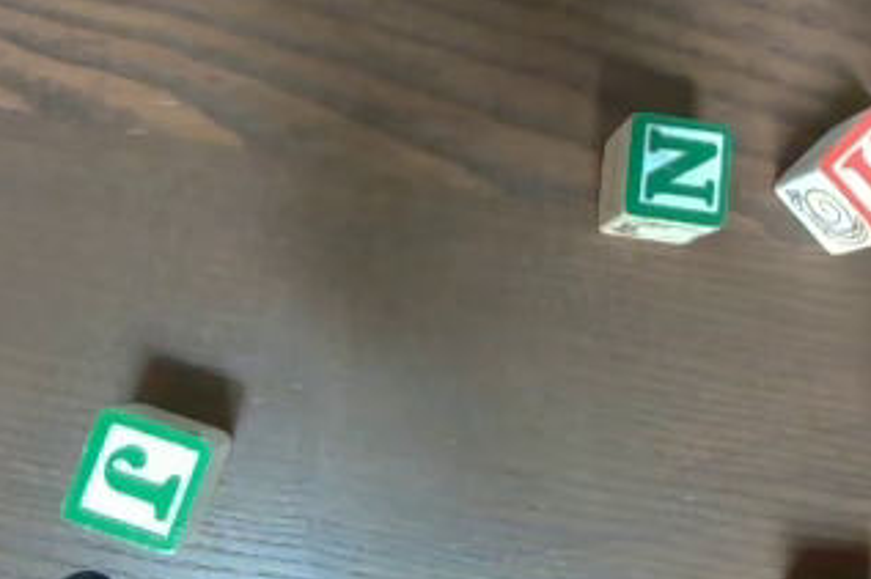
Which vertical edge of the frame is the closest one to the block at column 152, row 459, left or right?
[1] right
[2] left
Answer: 2
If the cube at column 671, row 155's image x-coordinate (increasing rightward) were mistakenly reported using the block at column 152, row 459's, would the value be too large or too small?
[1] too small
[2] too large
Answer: 1
